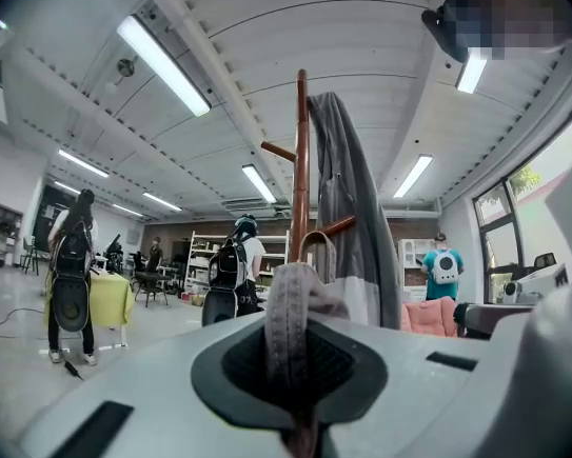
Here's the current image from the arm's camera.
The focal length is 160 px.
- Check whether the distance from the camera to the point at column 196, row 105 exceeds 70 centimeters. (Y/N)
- Y.
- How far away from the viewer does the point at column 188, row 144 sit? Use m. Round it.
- Approximately 2.14 meters.
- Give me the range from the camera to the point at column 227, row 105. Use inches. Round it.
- Approximately 61 inches.
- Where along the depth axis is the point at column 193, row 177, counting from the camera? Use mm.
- Approximately 3020 millimeters.
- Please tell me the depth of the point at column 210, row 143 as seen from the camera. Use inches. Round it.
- Approximately 85 inches.
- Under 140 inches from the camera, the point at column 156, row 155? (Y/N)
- Y.
